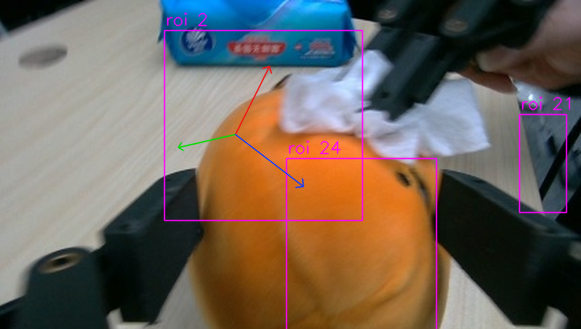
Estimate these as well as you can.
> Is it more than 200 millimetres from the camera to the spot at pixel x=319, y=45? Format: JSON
{"result": true}
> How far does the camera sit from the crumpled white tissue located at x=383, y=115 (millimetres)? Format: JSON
{"result_mm": 102}
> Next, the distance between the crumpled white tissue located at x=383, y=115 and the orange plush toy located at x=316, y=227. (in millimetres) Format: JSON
{"result_mm": 45}
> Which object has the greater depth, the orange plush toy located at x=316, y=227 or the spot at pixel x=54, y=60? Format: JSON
{"result": "spot at pixel x=54, y=60"}
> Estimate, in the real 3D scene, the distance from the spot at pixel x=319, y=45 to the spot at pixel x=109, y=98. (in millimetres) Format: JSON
{"result_mm": 220}
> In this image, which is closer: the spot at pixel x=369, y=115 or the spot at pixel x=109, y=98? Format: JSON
{"result": "spot at pixel x=369, y=115"}
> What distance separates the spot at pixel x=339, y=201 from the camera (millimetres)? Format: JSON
{"result_mm": 90}
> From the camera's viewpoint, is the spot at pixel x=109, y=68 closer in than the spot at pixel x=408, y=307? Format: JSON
{"result": false}
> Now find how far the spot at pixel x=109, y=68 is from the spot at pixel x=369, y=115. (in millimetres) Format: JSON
{"result_mm": 335}
